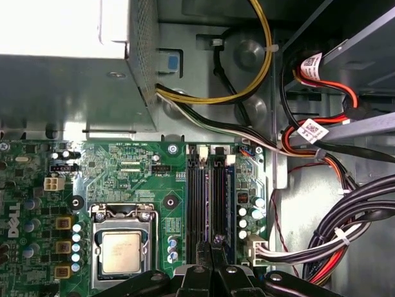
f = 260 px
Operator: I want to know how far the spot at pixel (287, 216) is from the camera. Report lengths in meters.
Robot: Around 0.229 m.
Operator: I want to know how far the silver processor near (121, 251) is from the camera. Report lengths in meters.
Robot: Around 0.196 m.
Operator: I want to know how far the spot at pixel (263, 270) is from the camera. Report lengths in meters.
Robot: Around 0.202 m.
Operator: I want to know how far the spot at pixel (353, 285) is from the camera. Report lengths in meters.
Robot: Around 0.237 m.
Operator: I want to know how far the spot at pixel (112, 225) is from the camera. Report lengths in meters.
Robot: Around 0.197 m.
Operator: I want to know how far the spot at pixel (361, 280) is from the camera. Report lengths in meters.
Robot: Around 0.238 m.
